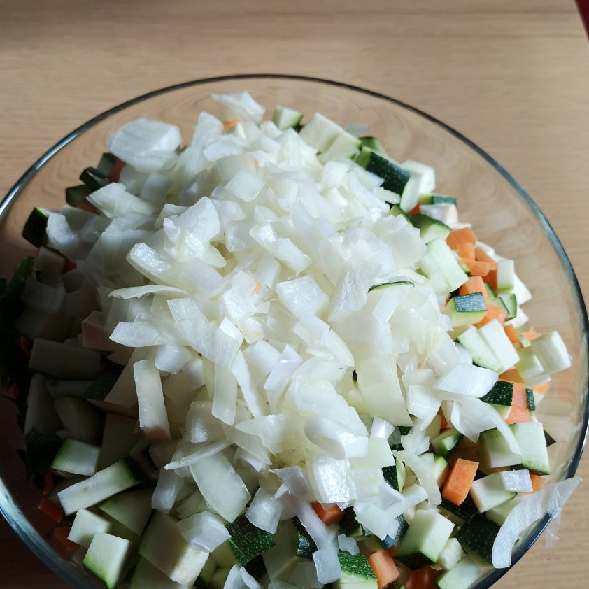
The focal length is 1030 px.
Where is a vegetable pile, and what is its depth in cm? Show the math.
Position in the image: (276, 380)
Opposite edges: (36, 208), (508, 548)
Apparent size = sqrt((508 - 36)^2 + (548 - 208)^2) = 582 px
Actual size ≈ 19.7 cm
Depth = focal length * actual size / apparent size = 1030 * 19.7 / 582 = 34.9 cm
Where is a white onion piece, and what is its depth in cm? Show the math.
Position in the image: (530, 517)
Opposite edges: (492, 555), (580, 478)
Apparent size = sqrt((580 - 492)^2 + (555 - 478)^2) = 117 px
Actual size ≈ 4.0 cm
Depth = focal length * actual size / apparent size = 1030 * 4.0 / 117 = 35.2 cm
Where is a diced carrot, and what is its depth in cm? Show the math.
Position in the image: (459, 480)
Opposite edges: (450, 501), (470, 459)
Apparent size = sqrt((470 - 450)^2 + (501 - 459)^2) = 47 px
Actual size ≈ 1.6 cm
Depth = focal length * actual size / apparent size = 1030 * 1.6 / 47 = 35.1 cm
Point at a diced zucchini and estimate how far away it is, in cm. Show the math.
Position in the image: (98, 486)
Opposite edges: (61, 504), (136, 471)
Apparent size = sqrt((136 - 61)^2 + (504 - 471)^2) = 82 px
Actual size ≈ 2.7 cm
Depth = focal length * actual size / apparent size = 1030 * 2.7 / 82 = 33.9 cm
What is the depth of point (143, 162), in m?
0.394
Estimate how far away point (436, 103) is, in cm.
50.4
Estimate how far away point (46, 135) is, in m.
0.475
